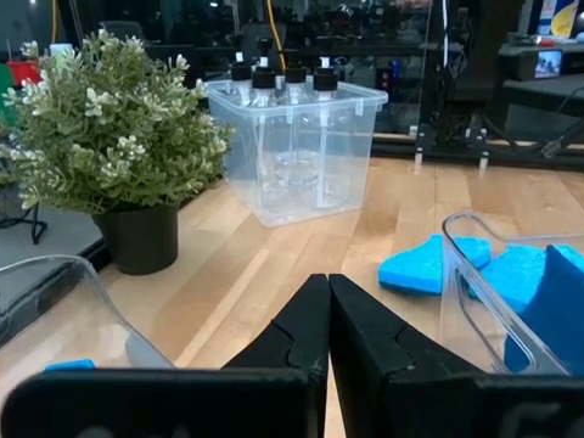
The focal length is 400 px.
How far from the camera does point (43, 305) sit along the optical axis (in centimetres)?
35.2

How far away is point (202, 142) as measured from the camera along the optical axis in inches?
14.13

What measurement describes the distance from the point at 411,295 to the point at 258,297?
14.3cm

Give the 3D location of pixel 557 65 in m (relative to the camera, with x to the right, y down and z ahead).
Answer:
(0.829, -0.480, 1.221)

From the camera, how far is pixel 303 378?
34 mm

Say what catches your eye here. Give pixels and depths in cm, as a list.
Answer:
- plant (113, 128): 31.1 cm

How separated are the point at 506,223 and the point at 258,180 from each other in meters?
0.32

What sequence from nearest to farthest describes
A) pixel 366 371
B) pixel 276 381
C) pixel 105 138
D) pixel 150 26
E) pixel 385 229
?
1. pixel 276 381
2. pixel 366 371
3. pixel 105 138
4. pixel 385 229
5. pixel 150 26

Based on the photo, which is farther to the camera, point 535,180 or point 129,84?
point 535,180

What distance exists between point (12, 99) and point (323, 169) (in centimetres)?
31.7

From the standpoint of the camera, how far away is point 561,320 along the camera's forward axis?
213 mm

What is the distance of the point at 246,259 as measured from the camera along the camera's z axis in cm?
42.9

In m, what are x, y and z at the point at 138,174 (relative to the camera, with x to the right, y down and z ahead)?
(-0.123, -0.036, 0.316)

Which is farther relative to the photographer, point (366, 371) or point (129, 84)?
point (129, 84)

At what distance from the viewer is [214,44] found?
358.9cm

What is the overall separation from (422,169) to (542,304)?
486 millimetres

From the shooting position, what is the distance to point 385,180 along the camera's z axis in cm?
64.1

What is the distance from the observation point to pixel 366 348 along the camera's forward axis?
6.7 cm
